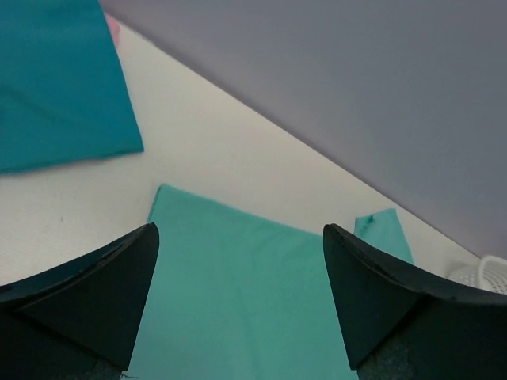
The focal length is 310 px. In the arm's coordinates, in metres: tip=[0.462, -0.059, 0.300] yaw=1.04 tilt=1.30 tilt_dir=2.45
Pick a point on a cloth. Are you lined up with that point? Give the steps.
Cloth: at (66, 108)
Spot straight below the gripper: (134, 279)
Gap right in the picture ≈ -0.109 m
Gap up in the picture ≈ 0.175 m
Picture right, in the arm's axes = (cos(yaw), sin(yaw)) = (cos(1.04), sin(1.04)) = (0.506, 0.862)
Picture up, in the arm's axes = (-sin(yaw), cos(yaw)) = (-0.862, 0.506)
Move = gap right · picture right + gap up · picture up = -0.109 · (0.506, 0.862) + 0.175 · (-0.862, 0.506) = (-0.206, -0.005) m
Target = tip + move = (0.462, -0.059) + (-0.206, -0.005) = (0.256, -0.064) m
Length of the move = √((-0.206)² + (-0.005)²) = 0.206 m
Lined up (within 0.02 m)? 0.206 ≥ 0.02, so no
